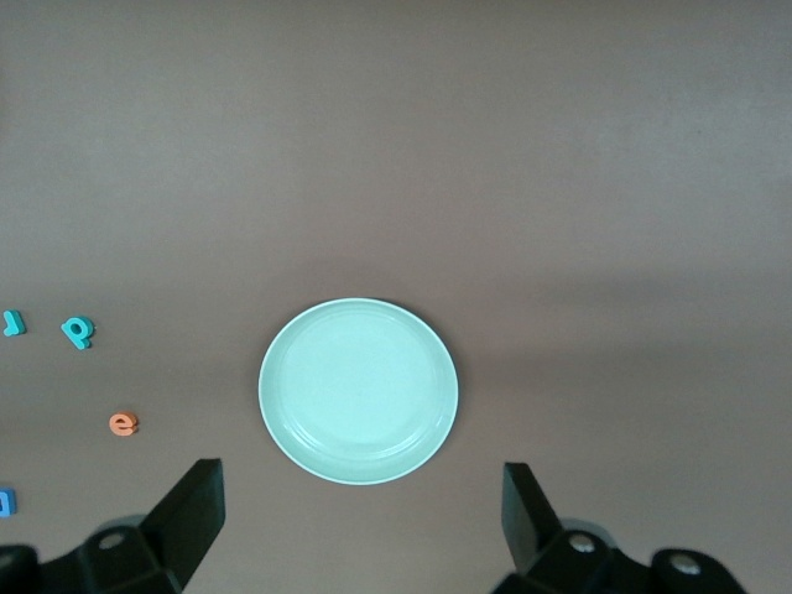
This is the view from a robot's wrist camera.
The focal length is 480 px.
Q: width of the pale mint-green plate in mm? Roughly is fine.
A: Approximately 198 millimetres.
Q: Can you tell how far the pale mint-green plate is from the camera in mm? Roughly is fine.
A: Its depth is about 496 millimetres.
